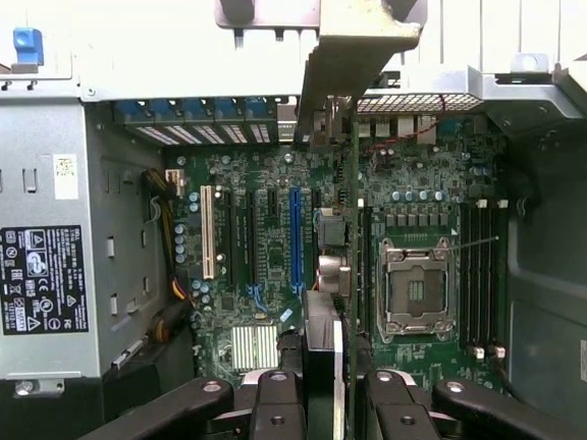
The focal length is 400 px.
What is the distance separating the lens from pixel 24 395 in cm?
23.6

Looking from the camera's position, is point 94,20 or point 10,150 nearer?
point 10,150

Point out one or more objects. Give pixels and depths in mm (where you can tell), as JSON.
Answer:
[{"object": "power supply", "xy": [42, 276], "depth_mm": 235}, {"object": "gpu", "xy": [343, 235]}]

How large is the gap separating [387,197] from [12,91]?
0.296 m

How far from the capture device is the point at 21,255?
0.235 metres

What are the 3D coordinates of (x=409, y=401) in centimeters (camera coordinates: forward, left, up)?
(9.8, -2.9, -4.5)

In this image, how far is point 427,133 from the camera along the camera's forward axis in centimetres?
35.1

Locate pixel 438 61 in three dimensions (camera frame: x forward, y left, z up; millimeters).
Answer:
(396, -144, 157)

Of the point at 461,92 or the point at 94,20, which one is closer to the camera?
the point at 461,92

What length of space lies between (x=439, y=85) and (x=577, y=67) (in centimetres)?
8.6

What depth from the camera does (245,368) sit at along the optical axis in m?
0.378

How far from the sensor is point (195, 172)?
1.237 ft

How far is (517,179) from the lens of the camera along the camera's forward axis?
0.368 metres

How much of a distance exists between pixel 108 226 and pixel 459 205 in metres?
0.304

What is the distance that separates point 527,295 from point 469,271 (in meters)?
0.053

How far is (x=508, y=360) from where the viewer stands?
38.3 cm

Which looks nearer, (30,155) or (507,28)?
(30,155)

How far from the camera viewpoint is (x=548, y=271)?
1.074 feet
